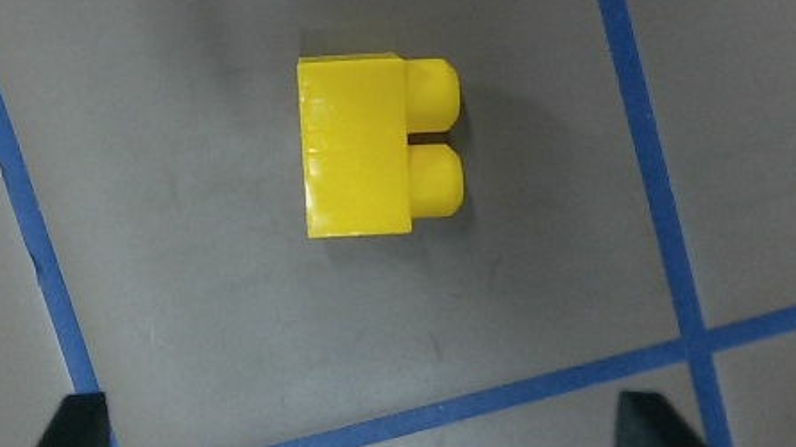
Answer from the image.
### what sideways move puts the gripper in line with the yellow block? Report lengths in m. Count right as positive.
+0.01

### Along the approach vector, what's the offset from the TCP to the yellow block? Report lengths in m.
0.14

